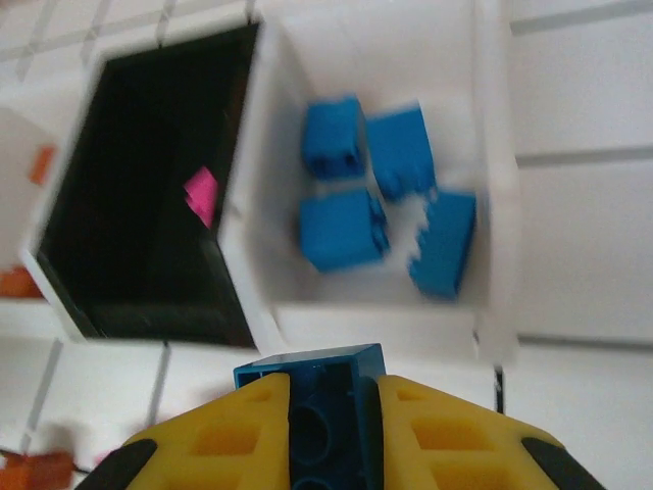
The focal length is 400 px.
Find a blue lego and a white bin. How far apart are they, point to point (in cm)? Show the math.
Blue lego: at (398, 138), depth ≈ 21.9 cm
White bin: at (434, 53), depth ≈ 21.9 cm
Gap across the image ≈ 5.1 cm
Depth gap = 21.9 - 21.9 = 0.0 cm
Straight-line distance = sqrt(gap across the image^2 + depth gap^2) = sqrt(5.1^2 + 0.0^2) = 5.1 cm
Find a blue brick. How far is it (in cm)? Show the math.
Position in the image: (341, 225)
Opposite edges: (300, 238), (385, 221)
Size in pixels = sqrt((385 - 300)^2 + (238 - 221)^2) = 87 px
True size ≈ 4.8 cm
Depth = focal length * true size / size in pixels = 400 * 4.8 / 87 = 22.1 cm
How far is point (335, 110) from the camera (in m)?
0.24
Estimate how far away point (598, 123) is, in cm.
22.0
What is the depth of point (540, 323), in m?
0.20
